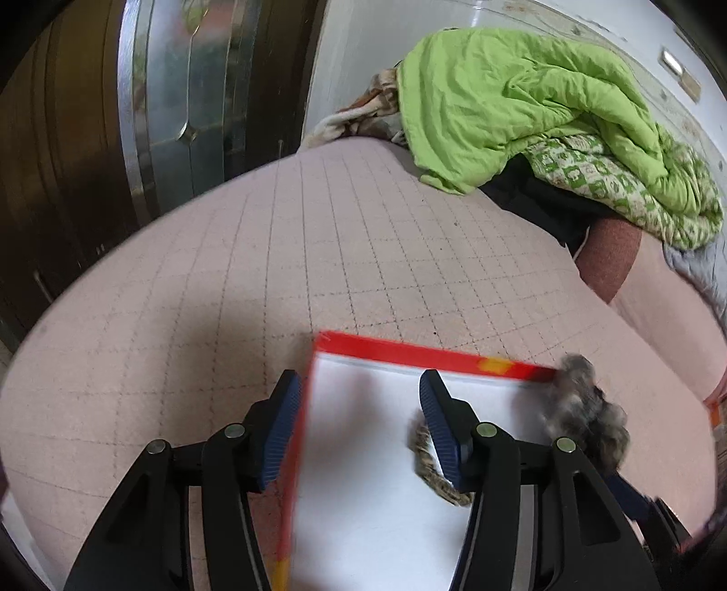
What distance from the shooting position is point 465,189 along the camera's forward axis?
0.407 meters

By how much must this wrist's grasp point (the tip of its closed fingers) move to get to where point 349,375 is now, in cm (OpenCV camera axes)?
(-0.8, 1.3, 5.3)

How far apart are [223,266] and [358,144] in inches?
15.15

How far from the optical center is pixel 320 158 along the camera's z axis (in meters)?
0.408

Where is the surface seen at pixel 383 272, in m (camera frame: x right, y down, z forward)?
(0.020, -0.029, 0.264)

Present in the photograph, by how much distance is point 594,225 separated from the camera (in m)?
0.406

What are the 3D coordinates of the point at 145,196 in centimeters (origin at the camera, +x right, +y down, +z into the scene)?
(-49.4, -24.6, 46.1)

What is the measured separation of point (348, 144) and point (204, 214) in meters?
0.321

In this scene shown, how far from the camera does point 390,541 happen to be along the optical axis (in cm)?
11.7

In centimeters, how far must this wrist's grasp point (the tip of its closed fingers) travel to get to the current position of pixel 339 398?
5.0

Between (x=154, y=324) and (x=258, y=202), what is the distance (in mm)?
190

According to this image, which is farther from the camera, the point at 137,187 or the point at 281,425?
the point at 137,187

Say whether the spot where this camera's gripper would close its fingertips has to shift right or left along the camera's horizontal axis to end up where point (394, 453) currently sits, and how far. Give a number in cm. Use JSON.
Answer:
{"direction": "right", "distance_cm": 2.0}

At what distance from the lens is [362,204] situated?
33.6 centimetres

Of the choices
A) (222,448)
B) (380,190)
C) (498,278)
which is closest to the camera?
(222,448)

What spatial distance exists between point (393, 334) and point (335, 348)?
5.4cm

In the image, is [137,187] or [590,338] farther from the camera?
[137,187]

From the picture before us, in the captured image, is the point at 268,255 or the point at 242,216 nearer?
the point at 268,255

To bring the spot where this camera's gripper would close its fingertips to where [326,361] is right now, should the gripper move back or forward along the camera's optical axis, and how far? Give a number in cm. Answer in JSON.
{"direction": "forward", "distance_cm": 5.6}

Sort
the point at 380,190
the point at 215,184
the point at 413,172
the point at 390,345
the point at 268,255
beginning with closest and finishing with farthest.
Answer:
the point at 390,345, the point at 268,255, the point at 380,190, the point at 413,172, the point at 215,184

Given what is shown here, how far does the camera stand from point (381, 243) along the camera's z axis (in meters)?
0.292

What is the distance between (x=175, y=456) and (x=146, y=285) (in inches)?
7.59

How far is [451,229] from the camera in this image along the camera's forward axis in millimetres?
347

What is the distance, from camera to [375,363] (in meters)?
0.192

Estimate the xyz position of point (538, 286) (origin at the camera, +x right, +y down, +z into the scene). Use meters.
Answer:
(0.239, -0.024, 0.323)

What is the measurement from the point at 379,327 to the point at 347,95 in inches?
34.19

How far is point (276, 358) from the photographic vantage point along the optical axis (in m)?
0.179
